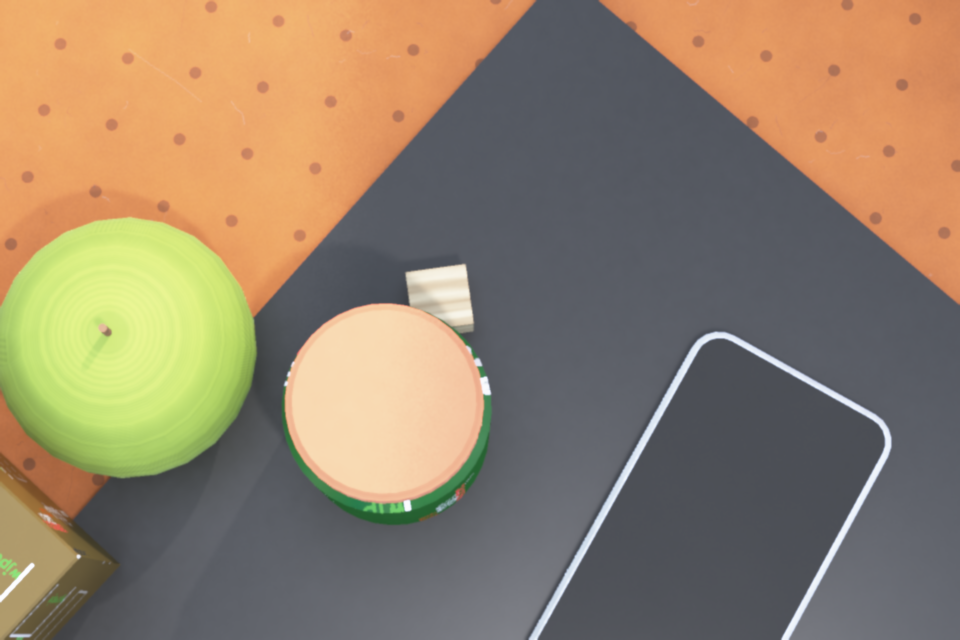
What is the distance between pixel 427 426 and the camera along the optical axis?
0.651 m

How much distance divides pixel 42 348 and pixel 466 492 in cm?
14.7

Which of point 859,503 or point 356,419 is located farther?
point 859,503

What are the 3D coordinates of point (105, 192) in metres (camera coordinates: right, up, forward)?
(-0.122, 0.041, 0.763)

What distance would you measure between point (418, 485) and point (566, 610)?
10.7 cm

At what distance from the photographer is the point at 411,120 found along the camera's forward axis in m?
0.767

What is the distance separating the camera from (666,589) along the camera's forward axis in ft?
2.415

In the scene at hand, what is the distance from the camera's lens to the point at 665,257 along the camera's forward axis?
2.489ft

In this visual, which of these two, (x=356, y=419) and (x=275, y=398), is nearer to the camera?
(x=356, y=419)

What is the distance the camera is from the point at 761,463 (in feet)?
2.433

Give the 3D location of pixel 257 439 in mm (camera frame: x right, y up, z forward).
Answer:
(-71, -38, 750)

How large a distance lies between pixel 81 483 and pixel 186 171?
0.107 meters

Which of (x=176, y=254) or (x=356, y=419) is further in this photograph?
(x=176, y=254)

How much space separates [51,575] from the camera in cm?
66.6

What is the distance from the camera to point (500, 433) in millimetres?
751

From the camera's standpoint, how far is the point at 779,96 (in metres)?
0.769

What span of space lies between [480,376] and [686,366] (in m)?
0.099

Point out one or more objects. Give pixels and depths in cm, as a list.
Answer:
- cube [442, 295]: 73.7 cm
